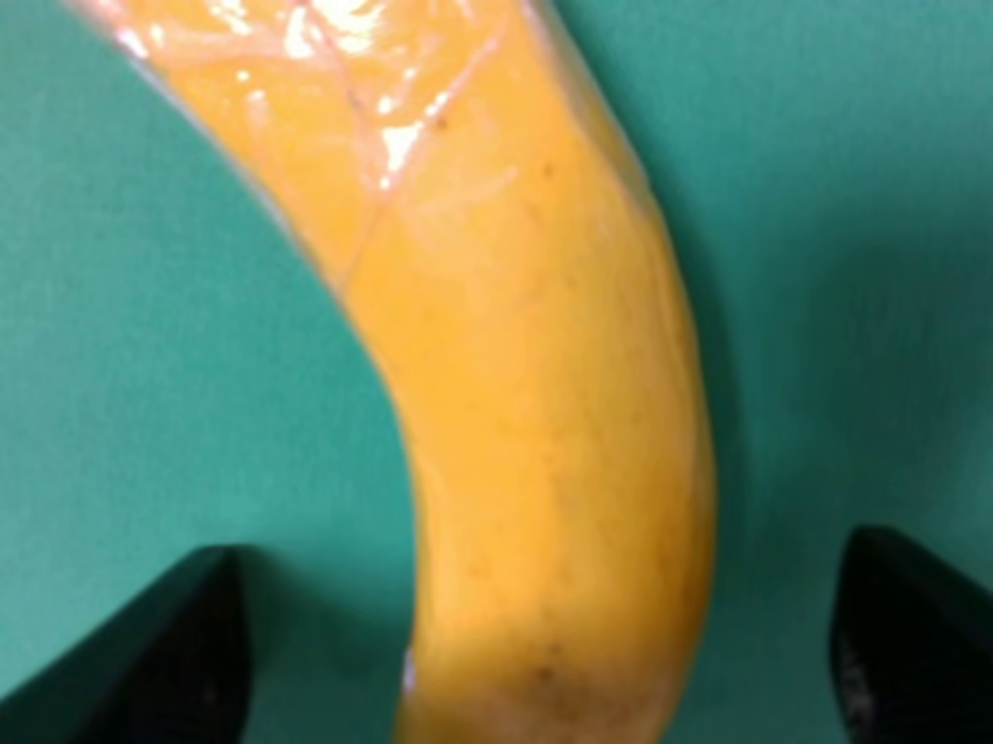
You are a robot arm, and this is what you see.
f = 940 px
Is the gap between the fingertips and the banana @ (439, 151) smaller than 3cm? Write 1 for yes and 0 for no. 0
